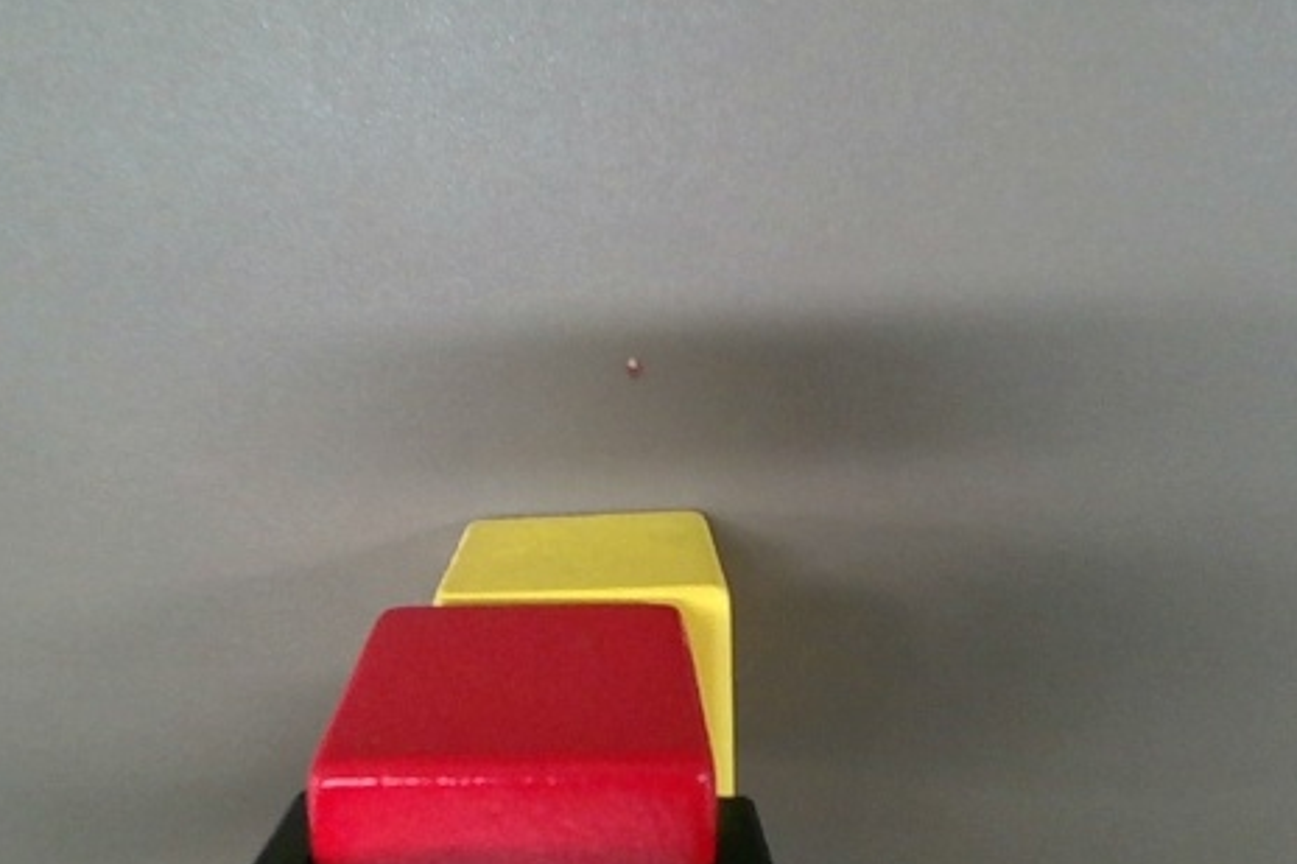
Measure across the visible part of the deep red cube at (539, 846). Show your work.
Actual size: about 5.0 cm
Edge pixels: (311, 850), (717, 844)
Size in pixels = sqrt((717 - 311)^2 + (850 - 844)^2) = 406 px
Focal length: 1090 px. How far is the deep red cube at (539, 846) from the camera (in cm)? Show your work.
Depth = focal length * actual size / size in pixels = 1090 * 5.0 / 406 = 13.4 cm
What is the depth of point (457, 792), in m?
0.130
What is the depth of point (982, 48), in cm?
20.1
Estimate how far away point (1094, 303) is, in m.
0.211
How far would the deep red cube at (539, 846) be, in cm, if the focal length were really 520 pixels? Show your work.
Depth = focal length * actual size / size in pixels = 520 * 5.0 / 406 = 6.4 cm
